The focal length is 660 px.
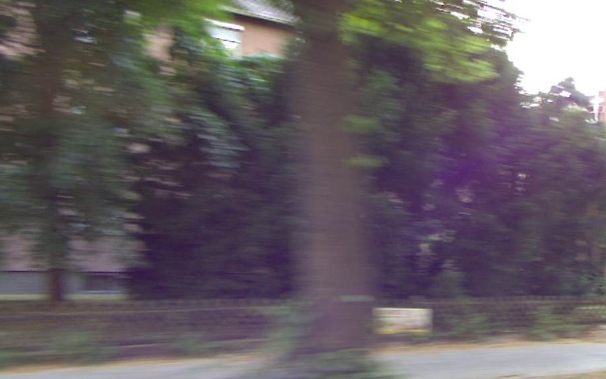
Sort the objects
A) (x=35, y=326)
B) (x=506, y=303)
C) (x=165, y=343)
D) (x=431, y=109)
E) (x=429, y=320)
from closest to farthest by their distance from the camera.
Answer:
(x=165, y=343), (x=35, y=326), (x=506, y=303), (x=429, y=320), (x=431, y=109)

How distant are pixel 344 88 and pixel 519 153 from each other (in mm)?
7887

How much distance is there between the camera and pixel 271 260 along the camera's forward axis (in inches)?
467

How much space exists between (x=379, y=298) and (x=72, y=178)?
5.19 m

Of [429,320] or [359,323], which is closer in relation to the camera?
[359,323]

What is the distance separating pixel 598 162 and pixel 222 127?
7.33 metres

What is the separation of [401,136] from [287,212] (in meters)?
3.39

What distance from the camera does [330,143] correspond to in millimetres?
5718

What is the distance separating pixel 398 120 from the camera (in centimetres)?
1370

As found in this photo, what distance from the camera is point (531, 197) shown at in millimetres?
12456

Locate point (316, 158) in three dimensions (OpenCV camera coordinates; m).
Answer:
(0.13, -0.25, 5.70)

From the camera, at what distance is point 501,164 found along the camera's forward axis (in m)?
12.9

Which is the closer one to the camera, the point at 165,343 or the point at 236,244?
the point at 165,343

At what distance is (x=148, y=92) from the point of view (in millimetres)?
10824

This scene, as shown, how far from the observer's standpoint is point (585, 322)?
11.8m

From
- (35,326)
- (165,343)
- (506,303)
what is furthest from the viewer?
(506,303)

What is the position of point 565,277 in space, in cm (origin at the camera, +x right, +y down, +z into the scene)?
(632, 201, 1511)

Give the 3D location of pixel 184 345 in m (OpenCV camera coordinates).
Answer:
(-1.57, 2.01, 8.93)

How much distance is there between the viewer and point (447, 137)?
12.8 meters

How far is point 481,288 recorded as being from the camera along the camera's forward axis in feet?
42.1

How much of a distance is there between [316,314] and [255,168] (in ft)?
20.2

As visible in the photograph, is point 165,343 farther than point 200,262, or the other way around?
point 200,262

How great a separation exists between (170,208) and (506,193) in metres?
6.80
